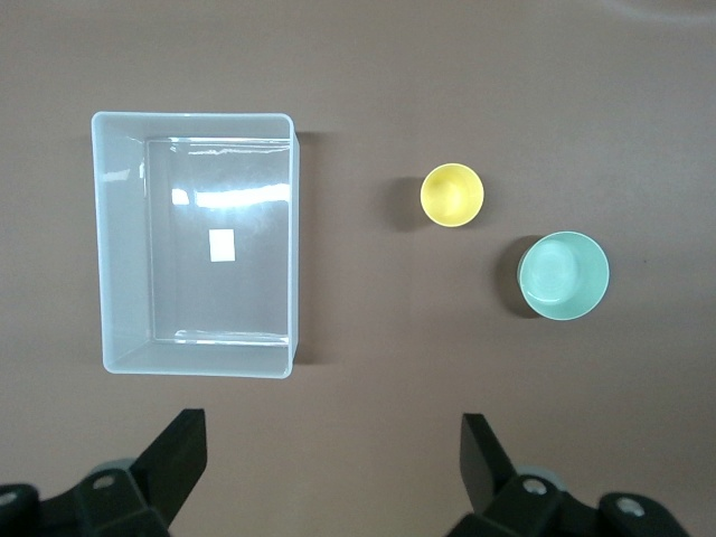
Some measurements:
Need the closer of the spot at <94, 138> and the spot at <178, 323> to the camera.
spot at <94, 138>

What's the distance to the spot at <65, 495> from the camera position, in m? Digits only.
0.107

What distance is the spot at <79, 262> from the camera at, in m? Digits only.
0.625

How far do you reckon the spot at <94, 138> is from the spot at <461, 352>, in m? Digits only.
0.553

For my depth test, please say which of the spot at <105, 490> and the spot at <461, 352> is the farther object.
spot at <461, 352>

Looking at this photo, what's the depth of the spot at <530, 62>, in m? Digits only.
0.591

